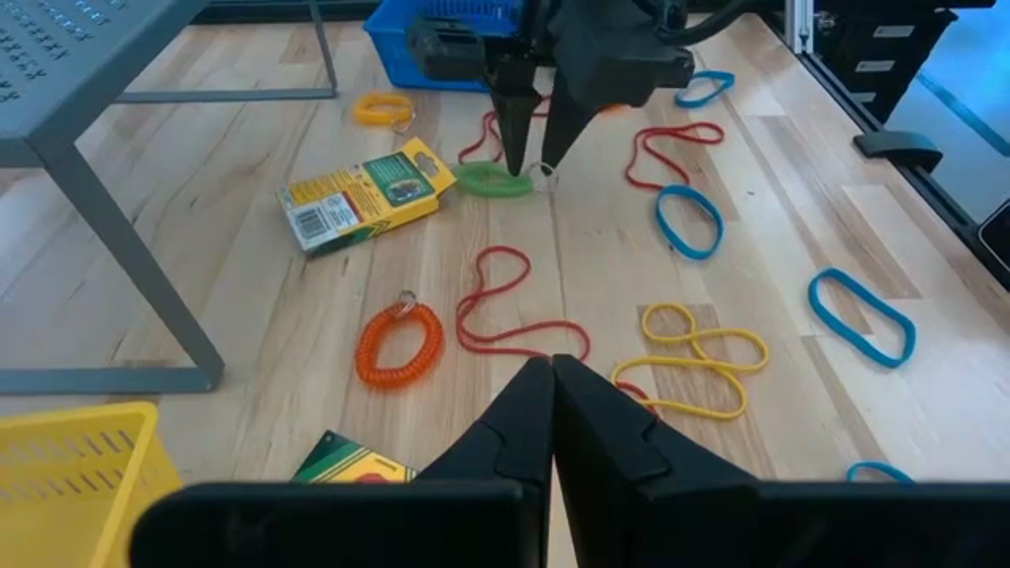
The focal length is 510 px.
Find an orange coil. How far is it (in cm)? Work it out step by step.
Pixel: (387, 377)
Edge pixels: (359, 377), (436, 315)
Span in the image = √((436 - 359)² + (377 - 315)²) = 99 px
Actual span ≈ 5.4 cm
Distance = focal length × actual span / span in the image = 510 × 5.4 / 99 = 27.8 cm
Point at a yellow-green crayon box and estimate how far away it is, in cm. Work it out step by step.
Pixel: (363, 199)
Edge pixels: (292, 225), (447, 167)
Span in the image = √((447 - 292)² + (225 - 167)²) = 165 px
Actual span ≈ 11.5 cm
Distance = focal length × actual span / span in the image = 510 × 11.5 / 165 = 35.5 cm
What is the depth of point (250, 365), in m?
0.282
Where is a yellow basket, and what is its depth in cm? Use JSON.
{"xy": [86, 464], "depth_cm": 21.8}
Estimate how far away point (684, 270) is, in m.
0.326
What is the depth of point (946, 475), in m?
0.236
